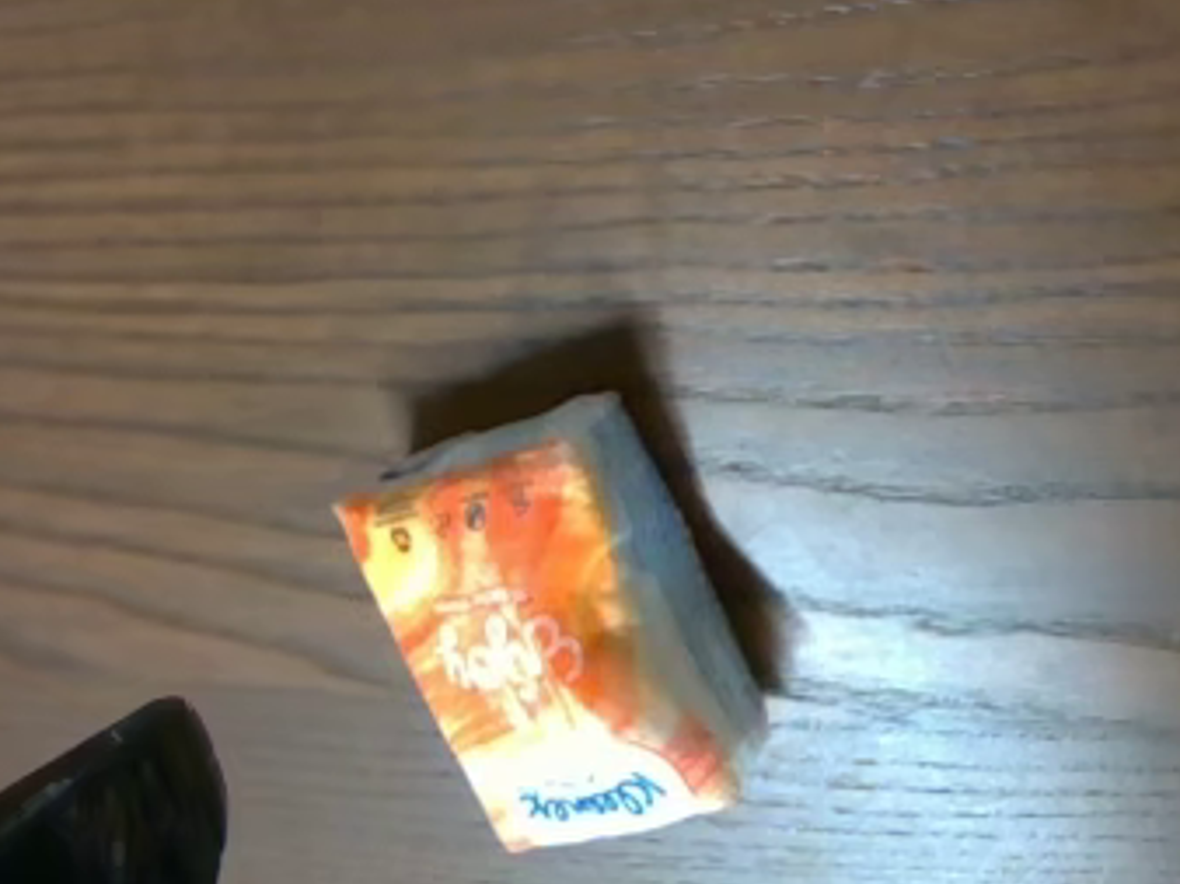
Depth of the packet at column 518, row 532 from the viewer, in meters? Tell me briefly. From the lens, the packet at column 518, row 532 is about 0.18m away.
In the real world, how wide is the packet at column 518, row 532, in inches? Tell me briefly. Edge to edge, the packet at column 518, row 532 spans 2in.
